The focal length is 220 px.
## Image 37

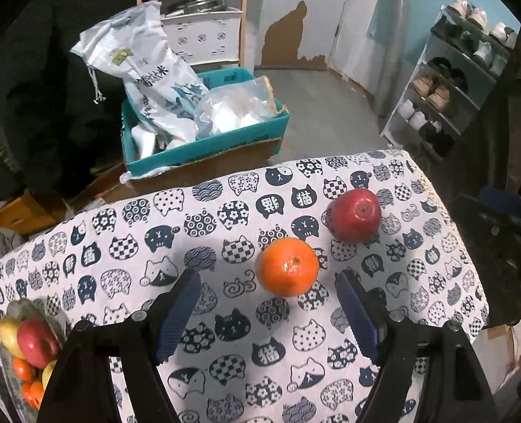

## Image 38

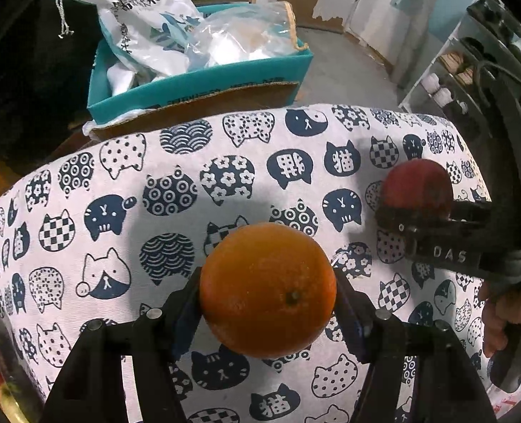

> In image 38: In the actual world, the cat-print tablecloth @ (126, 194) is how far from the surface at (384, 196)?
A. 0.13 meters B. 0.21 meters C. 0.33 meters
B
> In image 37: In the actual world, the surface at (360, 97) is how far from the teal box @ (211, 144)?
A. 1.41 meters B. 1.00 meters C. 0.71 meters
A
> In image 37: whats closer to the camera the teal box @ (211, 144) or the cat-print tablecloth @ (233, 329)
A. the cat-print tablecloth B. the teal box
A
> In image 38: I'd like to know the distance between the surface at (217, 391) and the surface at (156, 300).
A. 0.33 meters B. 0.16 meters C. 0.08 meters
C
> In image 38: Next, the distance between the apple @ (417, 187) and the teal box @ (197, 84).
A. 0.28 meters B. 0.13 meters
A
